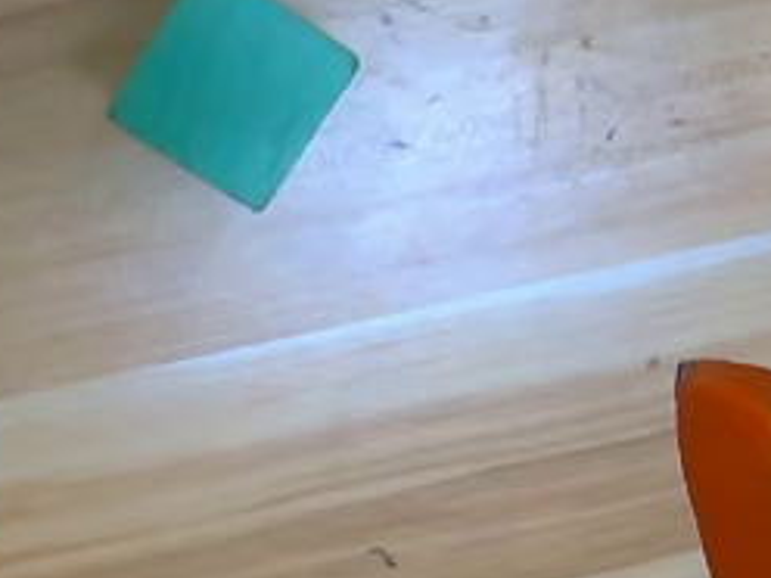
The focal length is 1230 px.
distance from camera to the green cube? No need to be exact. The green cube sits about 0.26 m away.
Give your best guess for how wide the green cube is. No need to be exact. 0.04 m or so.
